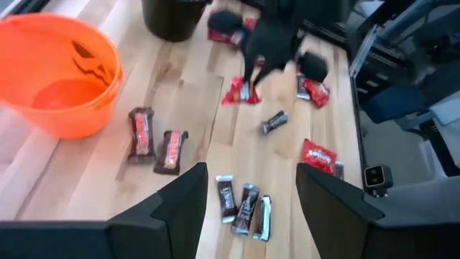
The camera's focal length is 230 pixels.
Prompt: Which way — right or left — should the gripper move to line up with the reddish-brown candy bar at 141,155?
A: right
B: left
Response: B

Prompt: Is the dark brown candy bar at 168,162 located left or right of the gripper in the camera view?
A: right
B: left
Response: B

Prompt: Hey, if I nudge the gripper 400mm forward, are the fingertips going to end up past the dark brown candy bar at 168,162?
A: No
B: Yes
Response: B

